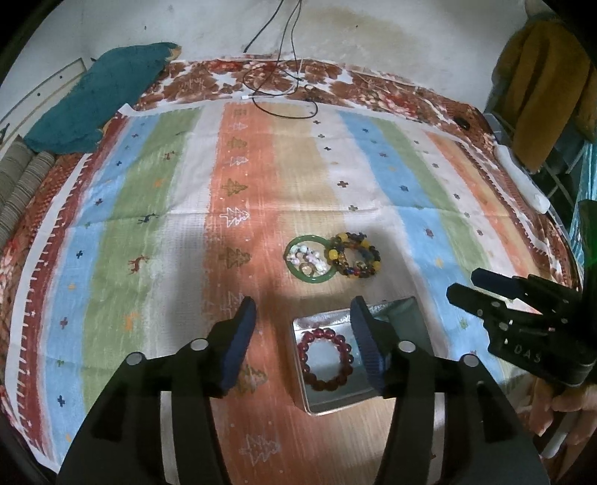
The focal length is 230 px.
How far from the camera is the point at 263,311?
252 mm

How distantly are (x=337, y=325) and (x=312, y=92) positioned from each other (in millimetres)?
703

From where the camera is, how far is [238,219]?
31.7cm

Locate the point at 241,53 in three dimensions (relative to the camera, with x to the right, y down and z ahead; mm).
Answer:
(-243, -766, 650)

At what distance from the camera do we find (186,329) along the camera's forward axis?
219 mm

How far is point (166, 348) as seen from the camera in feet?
0.664

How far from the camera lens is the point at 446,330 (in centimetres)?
27.1

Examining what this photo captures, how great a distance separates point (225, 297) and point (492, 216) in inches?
26.40

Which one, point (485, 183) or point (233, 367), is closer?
point (233, 367)

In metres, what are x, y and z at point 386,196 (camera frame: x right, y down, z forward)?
(0.158, -0.094, 0.404)

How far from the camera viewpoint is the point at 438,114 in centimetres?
75.5

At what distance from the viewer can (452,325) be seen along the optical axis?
27.7cm

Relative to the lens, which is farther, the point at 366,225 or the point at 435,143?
the point at 435,143

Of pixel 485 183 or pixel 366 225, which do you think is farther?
pixel 485 183

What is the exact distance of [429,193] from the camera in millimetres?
447

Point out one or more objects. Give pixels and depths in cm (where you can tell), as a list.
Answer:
- dark red bead bracelet (325, 358)
- black cable (284, 93)
- green bangle (312, 257)
- multicolour bead bracelet (355, 256)
- teal cloth (101, 101)
- open metal tin (336, 407): 15.7 cm

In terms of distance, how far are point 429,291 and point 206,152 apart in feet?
1.512

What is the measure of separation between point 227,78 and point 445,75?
1.022m
